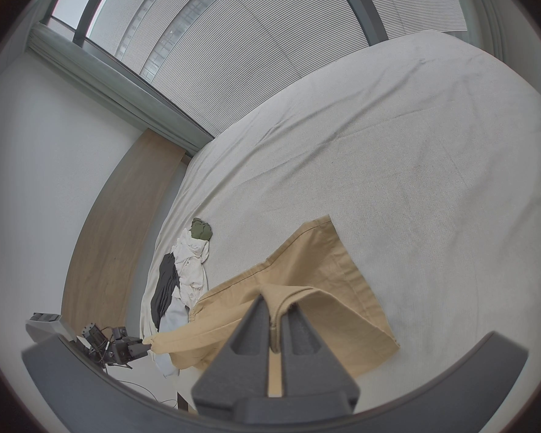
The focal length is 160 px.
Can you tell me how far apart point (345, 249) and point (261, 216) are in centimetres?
22.0

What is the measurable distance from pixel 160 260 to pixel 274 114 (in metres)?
0.927

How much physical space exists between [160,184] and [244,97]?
856mm

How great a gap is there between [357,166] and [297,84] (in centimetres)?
70.2

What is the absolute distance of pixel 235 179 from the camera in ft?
1.856

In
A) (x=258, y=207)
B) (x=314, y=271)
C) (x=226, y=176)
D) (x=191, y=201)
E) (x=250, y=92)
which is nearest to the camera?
(x=314, y=271)

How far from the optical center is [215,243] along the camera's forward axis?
48.3cm

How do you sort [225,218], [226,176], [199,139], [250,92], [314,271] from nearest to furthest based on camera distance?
[314,271], [225,218], [226,176], [250,92], [199,139]

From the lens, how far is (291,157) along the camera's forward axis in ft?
1.384

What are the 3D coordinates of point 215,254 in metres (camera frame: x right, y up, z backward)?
(-0.170, -0.117, -0.464)

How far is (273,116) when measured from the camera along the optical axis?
2.065 feet

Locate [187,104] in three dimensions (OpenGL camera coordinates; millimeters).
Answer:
(-636, 844, -962)

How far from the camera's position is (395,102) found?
0.271 metres

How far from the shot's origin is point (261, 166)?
1.623 ft

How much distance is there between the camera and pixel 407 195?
203 mm

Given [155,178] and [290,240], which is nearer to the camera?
[290,240]

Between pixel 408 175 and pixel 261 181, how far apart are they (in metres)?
0.364

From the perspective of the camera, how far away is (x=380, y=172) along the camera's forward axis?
0.815 feet

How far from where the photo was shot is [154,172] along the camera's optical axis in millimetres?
984

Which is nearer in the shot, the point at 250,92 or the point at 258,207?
the point at 258,207

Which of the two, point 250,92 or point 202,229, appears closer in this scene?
point 202,229

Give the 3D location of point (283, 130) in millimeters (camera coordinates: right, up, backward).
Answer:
(45, 299, -511)

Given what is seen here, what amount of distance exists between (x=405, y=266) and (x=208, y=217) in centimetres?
58.6
